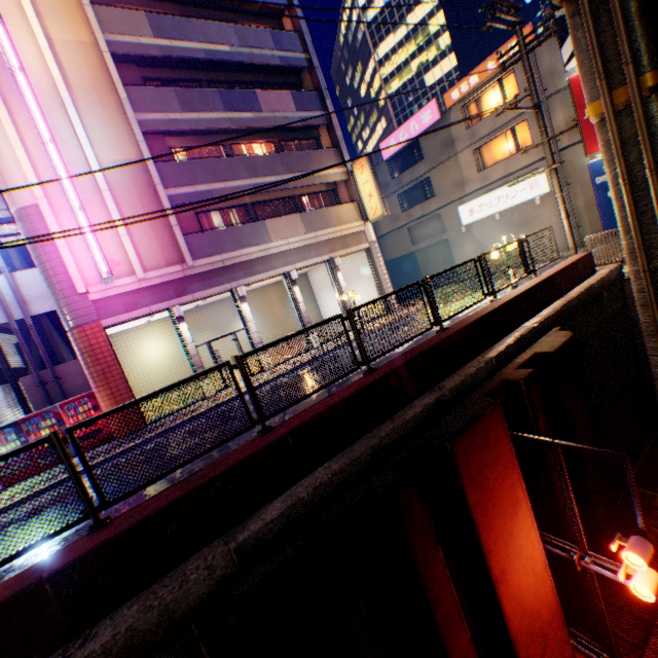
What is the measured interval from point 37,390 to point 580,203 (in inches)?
1187

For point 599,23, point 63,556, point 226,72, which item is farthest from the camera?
point 226,72

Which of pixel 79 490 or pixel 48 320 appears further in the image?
pixel 48 320

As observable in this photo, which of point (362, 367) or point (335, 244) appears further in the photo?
point (335, 244)

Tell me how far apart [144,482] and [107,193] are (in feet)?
40.9

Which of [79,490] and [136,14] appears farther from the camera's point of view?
[136,14]

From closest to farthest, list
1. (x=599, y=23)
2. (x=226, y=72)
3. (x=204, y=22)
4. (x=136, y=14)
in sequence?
1. (x=599, y=23)
2. (x=136, y=14)
3. (x=204, y=22)
4. (x=226, y=72)

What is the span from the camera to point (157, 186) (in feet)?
44.5

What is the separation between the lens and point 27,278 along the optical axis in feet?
50.1

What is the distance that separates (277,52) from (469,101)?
1312cm

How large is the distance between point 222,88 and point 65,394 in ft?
52.9

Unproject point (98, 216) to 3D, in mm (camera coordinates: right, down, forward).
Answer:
(-8901, -4342, 12688)

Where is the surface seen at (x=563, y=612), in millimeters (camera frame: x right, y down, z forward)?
(5196, 6265, 7277)

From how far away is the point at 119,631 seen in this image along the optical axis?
3.39 metres

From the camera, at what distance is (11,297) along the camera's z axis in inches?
588

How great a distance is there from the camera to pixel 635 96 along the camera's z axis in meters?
8.10

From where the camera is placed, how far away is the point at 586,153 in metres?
18.6

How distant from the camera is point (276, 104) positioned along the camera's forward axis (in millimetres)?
16938

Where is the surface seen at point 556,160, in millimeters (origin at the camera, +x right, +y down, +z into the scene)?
(13216, -9756, 19094)

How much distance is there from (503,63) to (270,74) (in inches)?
494

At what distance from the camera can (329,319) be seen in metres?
6.22

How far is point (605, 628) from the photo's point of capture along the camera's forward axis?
21.2 feet

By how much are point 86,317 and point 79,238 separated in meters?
2.99
